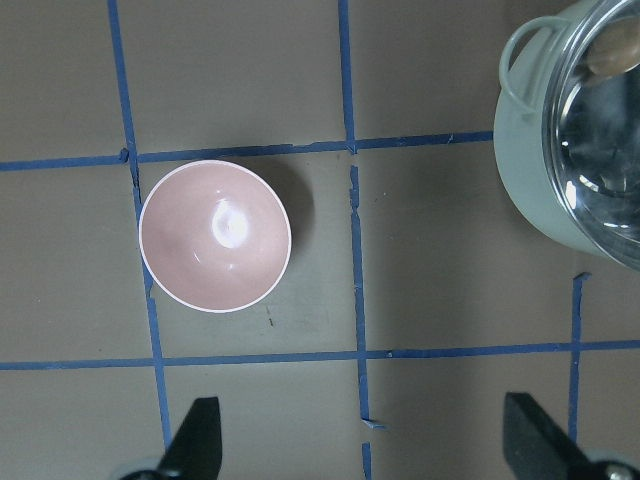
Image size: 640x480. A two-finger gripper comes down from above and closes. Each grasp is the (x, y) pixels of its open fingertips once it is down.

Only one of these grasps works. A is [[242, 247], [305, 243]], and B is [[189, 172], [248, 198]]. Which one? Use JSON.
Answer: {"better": "A", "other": "too_narrow"}

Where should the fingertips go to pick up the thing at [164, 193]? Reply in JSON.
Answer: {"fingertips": [[181, 161], [228, 233]]}

